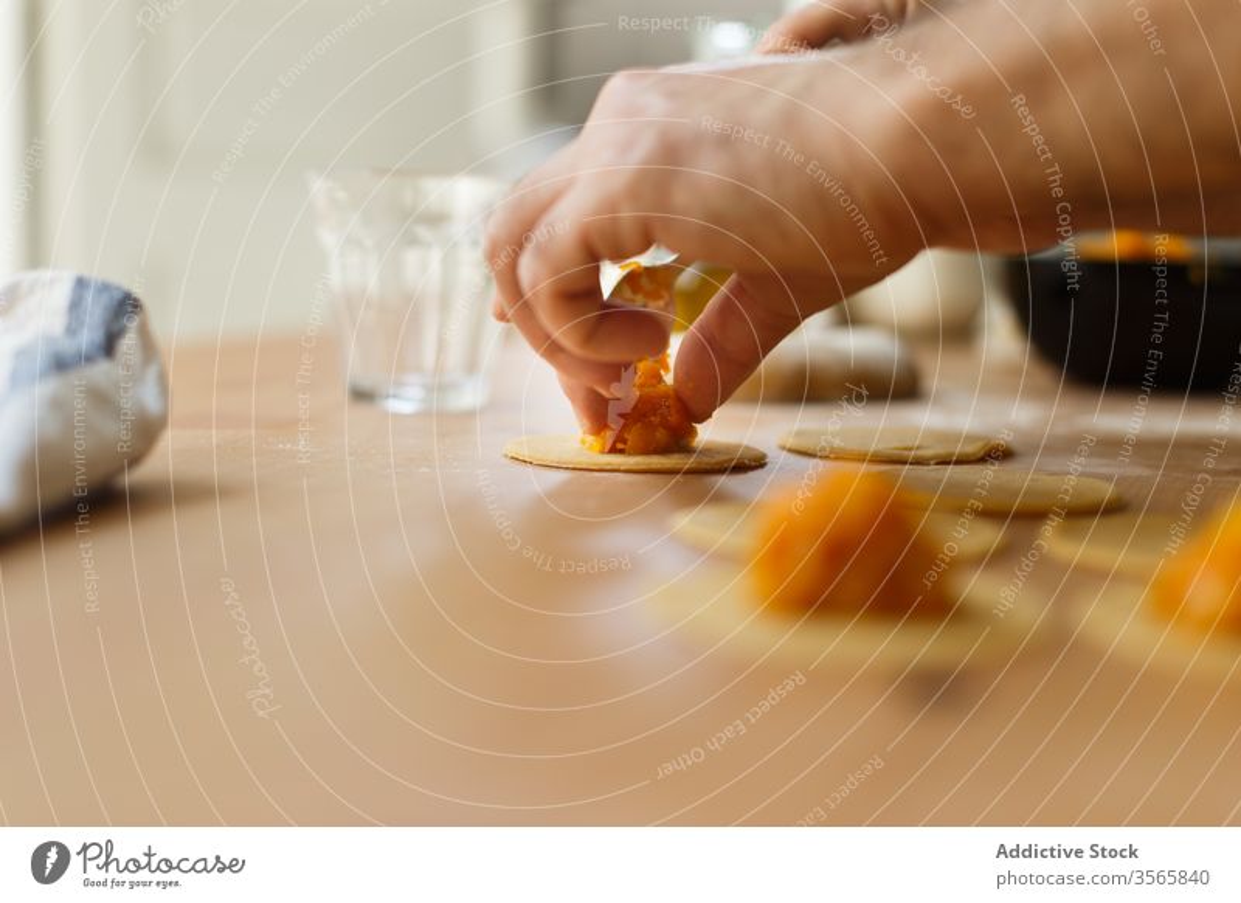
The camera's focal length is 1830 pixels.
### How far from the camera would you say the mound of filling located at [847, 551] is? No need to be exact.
17 in

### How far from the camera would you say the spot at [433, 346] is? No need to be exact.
29 in

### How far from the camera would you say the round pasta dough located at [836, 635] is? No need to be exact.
16 in

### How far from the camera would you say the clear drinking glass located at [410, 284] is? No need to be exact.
29 in

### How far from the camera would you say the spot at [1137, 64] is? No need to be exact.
19 in

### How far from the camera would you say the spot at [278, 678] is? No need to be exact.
16 in

